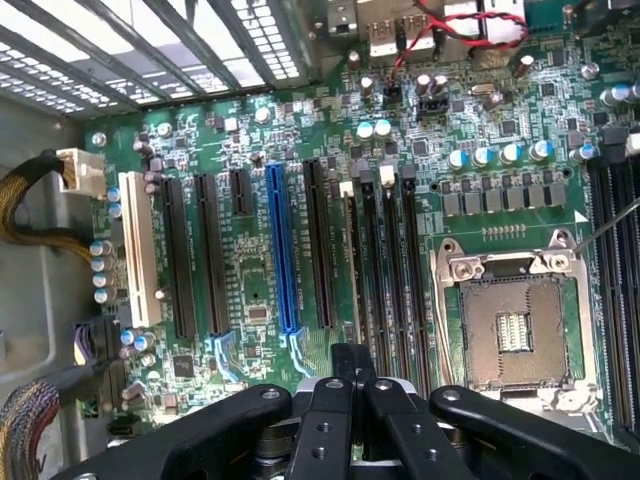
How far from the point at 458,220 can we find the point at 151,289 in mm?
172

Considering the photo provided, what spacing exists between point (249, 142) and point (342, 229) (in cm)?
7.2

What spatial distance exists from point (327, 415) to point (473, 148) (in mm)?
165

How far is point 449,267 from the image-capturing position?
0.205 metres

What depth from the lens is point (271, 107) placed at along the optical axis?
0.220 metres

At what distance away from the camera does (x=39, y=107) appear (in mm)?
209

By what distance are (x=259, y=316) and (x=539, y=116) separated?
0.183 m

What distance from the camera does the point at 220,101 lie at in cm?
22.3

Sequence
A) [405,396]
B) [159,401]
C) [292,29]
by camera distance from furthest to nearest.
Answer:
[159,401], [292,29], [405,396]

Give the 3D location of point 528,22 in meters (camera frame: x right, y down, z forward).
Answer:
(0.104, -0.110, 0.193)

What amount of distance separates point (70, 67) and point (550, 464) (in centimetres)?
22.1

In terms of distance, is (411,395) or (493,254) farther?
(493,254)

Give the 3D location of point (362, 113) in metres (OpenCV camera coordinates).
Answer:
(0.023, -0.071, 0.213)

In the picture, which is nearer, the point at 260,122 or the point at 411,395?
the point at 411,395

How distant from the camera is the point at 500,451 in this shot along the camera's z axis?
91 mm

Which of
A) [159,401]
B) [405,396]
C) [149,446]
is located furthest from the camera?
[159,401]

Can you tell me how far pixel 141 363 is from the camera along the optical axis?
231 millimetres

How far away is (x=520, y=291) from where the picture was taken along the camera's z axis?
7.92 inches

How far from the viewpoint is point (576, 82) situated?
0.199 m

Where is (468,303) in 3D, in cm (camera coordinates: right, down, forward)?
(7.8, 3.1, 20.4)

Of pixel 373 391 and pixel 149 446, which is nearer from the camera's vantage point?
pixel 149 446

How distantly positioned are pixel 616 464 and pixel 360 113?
182 mm

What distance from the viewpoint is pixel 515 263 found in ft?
0.663
